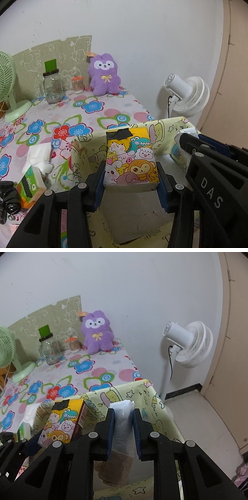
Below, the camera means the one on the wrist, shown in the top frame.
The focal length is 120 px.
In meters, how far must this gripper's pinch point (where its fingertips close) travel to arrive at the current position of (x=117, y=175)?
0.04

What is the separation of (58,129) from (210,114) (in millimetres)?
1200

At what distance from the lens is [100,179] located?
84mm

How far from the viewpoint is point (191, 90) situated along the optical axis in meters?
0.58

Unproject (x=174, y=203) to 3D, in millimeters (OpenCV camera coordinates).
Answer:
(32, 50, 57)

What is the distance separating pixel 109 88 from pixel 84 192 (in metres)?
0.46

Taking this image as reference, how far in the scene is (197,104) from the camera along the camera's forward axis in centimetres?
52.9

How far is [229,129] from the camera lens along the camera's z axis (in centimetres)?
71.8

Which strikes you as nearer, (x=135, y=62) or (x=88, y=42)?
(x=88, y=42)

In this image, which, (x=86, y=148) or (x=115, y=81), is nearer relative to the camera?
(x=86, y=148)

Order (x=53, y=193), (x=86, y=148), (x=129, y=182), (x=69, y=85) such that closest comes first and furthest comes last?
(x=53, y=193) → (x=129, y=182) → (x=86, y=148) → (x=69, y=85)

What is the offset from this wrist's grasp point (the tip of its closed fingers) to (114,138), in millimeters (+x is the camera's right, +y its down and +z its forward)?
(-16, -29, 1)

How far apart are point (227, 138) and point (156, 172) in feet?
3.65

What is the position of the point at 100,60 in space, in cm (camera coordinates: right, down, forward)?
(-10.9, -29.6, 47.9)

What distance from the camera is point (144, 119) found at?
361 millimetres

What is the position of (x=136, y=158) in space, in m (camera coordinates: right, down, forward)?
(0.011, 0.032, 0.104)

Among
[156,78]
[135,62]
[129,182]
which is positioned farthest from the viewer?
[156,78]

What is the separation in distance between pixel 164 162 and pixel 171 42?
72.0cm

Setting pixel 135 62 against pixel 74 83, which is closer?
pixel 74 83

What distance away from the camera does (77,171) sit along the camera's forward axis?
0.10 metres

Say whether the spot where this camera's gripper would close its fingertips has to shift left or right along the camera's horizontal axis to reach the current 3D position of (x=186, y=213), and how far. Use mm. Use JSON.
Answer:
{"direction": "right", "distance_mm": 27}

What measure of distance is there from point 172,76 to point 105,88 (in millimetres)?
371

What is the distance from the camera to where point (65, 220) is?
4.89 inches

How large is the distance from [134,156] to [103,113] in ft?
0.95

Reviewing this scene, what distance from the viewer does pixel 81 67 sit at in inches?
20.46

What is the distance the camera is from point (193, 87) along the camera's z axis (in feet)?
1.90

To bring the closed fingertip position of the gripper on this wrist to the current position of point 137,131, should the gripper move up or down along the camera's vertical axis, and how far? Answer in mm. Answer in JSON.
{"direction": "up", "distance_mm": 36}
